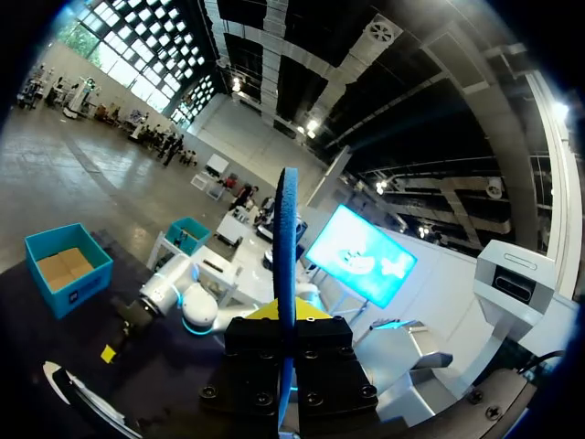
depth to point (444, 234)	21 feet
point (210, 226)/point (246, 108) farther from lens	point (246, 108)
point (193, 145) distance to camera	25 feet
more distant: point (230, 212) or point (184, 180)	point (184, 180)
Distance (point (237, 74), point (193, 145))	13 feet
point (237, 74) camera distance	22 feet
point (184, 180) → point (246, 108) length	15 feet
